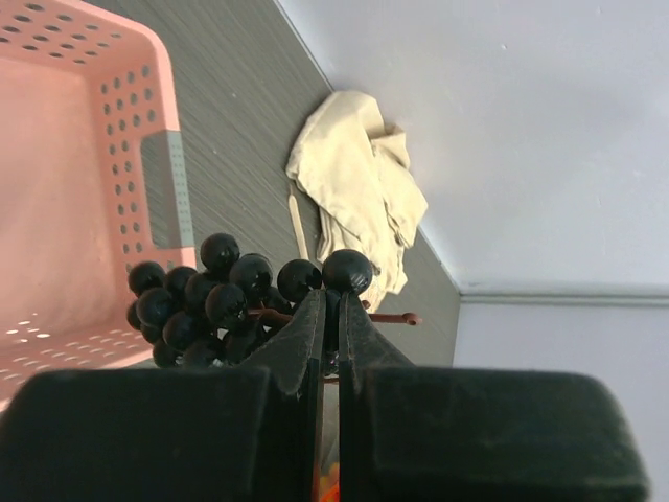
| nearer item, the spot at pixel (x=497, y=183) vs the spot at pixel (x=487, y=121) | the spot at pixel (x=487, y=121) |
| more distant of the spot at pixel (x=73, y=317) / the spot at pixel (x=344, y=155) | the spot at pixel (x=344, y=155) |
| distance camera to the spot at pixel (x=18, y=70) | 27 cm |
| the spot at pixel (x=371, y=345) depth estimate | 9 cm |
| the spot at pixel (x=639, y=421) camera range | 82 cm |
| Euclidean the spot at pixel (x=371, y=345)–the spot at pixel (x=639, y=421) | 100 cm |
